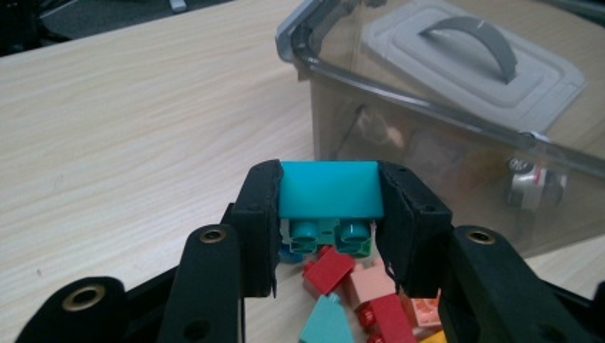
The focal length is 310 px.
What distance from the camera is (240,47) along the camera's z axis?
15.38 inches

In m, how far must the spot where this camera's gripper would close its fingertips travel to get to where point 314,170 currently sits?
0.014

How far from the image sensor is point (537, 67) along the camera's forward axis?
1.206ft

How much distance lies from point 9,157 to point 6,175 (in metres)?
0.021

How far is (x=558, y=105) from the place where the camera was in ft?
1.091

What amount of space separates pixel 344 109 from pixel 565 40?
1.387 ft

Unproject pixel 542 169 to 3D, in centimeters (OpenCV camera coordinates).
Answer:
(12.0, -0.1, 15.3)

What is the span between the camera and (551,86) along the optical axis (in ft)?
1.147

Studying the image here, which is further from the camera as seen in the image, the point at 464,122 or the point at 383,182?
the point at 464,122

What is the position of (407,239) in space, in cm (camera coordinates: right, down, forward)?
(2.7, 1.7, 8.0)

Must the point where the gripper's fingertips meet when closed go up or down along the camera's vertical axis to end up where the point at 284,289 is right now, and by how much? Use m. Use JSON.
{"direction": "down", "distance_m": 0.080}

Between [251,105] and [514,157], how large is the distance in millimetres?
250

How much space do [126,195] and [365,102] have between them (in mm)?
222

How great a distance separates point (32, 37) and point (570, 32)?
1.831m

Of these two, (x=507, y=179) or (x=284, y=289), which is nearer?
(x=507, y=179)

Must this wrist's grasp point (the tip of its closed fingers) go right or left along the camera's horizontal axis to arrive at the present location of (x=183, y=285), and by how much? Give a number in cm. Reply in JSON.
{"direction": "left", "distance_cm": 3.1}

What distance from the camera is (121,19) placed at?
1.530 m

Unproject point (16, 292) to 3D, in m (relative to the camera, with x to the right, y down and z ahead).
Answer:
(-0.208, 0.088, 0.224)

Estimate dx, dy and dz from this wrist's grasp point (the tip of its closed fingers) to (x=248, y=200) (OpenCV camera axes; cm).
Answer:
(-2.3, 0.0, -3.3)

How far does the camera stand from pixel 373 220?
0.097 m

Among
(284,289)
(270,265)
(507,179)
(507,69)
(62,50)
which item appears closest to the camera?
(270,265)

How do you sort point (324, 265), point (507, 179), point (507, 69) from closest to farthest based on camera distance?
1. point (507, 179)
2. point (324, 265)
3. point (507, 69)

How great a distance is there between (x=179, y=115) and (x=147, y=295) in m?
0.288

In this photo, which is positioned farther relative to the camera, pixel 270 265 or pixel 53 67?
pixel 53 67

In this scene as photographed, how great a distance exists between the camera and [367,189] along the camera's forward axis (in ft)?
0.325

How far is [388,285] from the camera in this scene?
7.98 inches

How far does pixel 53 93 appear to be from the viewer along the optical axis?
1.109ft
